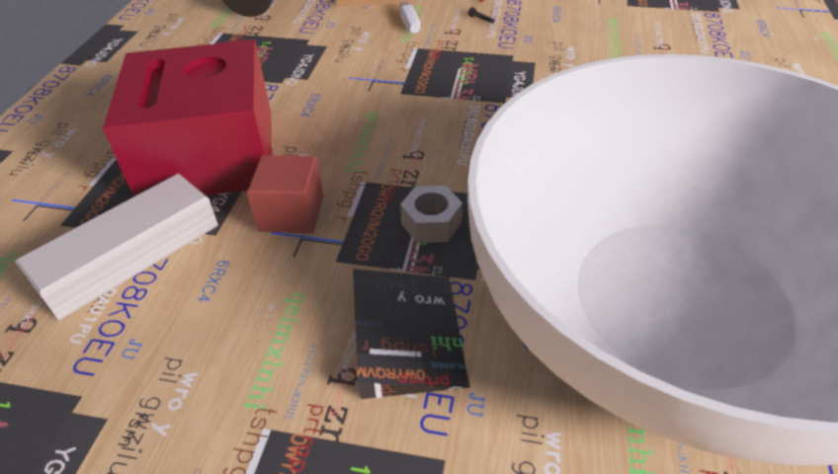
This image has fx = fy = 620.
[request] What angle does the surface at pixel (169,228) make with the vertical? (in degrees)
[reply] 0
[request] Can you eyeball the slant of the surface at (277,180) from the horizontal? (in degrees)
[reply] 0
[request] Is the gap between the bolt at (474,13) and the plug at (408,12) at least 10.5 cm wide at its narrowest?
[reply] no
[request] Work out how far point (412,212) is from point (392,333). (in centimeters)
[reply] 8.2
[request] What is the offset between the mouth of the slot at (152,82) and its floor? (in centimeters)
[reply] 0.6
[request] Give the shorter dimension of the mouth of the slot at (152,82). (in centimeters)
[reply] 1.1
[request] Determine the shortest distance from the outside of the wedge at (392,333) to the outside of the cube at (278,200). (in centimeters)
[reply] 5.0
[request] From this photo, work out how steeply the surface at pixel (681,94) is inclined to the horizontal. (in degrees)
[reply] 78
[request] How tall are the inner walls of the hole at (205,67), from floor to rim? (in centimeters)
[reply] 0.4
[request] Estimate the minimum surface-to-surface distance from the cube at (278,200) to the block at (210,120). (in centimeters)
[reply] 0.9
